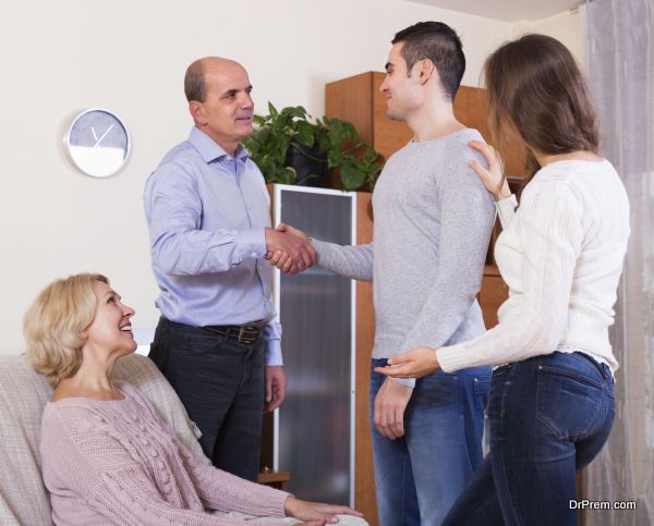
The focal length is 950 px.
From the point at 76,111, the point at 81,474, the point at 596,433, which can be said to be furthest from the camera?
the point at 76,111

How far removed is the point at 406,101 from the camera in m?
2.24

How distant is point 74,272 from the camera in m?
3.96

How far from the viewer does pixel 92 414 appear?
210cm

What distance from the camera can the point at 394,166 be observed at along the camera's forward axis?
222 centimetres

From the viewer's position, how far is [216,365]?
2.54 meters

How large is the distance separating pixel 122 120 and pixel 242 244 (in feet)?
6.47

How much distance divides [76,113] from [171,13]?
2.18 feet

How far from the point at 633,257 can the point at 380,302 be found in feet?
8.60

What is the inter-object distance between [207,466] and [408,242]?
78 centimetres

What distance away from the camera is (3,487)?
204 centimetres

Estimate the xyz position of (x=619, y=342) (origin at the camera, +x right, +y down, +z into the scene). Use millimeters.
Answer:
(1379, 375, 4477)

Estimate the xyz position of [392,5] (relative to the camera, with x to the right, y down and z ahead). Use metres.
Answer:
(0.34, -1.34, 4.96)

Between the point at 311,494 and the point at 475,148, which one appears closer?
the point at 475,148

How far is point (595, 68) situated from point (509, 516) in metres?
3.44

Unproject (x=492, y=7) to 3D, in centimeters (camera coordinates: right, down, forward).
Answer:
(89, -138, 511)

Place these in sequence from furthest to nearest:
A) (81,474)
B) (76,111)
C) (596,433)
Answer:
(76,111) → (81,474) → (596,433)

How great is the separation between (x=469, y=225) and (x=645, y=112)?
9.14 ft

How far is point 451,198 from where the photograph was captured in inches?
80.2

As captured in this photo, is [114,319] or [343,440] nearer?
[114,319]

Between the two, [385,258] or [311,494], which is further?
[311,494]

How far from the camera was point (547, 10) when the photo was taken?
5129mm

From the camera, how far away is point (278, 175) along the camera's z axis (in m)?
4.15
